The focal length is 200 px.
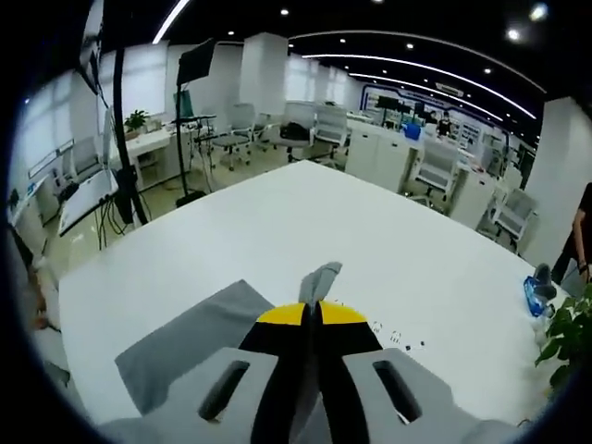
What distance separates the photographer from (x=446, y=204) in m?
2.187

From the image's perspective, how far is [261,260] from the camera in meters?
0.414

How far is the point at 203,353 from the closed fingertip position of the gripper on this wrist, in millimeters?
259

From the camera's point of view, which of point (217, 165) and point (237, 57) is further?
point (237, 57)

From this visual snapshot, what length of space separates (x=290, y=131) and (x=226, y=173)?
39.97 inches

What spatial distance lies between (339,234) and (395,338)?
0.302m

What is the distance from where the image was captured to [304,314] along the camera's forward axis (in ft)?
0.361

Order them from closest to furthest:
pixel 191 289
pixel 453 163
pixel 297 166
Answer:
pixel 191 289, pixel 297 166, pixel 453 163

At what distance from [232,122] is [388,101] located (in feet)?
13.289

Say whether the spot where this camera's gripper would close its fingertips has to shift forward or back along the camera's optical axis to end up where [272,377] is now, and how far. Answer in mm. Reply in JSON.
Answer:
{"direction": "back", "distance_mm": 76}

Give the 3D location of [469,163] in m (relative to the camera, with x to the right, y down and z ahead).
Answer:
(2.175, -0.713, 1.870)

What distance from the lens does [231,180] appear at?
2.268m

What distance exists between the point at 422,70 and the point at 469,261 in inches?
231.30

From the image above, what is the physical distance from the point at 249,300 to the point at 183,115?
5.279ft

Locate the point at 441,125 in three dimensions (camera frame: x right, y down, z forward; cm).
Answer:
(351.7, -237.5, 379.4)

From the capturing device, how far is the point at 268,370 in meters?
0.056

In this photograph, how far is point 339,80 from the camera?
5.376 metres

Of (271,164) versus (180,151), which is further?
(271,164)

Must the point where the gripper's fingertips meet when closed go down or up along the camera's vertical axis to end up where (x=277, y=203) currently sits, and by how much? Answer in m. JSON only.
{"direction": "up", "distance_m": 0.095}

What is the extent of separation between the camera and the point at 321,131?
251.5 centimetres

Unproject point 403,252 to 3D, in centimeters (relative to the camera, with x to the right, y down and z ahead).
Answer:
(26.0, 9.7, 47.3)

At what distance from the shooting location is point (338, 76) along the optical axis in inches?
209.34

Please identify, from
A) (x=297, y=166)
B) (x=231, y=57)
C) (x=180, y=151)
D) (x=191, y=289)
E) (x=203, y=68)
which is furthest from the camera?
(x=231, y=57)

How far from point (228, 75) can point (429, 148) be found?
431.6 cm

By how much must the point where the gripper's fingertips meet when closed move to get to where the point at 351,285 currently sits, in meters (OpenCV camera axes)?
(0.083, 0.087, 0.253)

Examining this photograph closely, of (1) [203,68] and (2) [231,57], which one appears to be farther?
(2) [231,57]

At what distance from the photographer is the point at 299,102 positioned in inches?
95.27
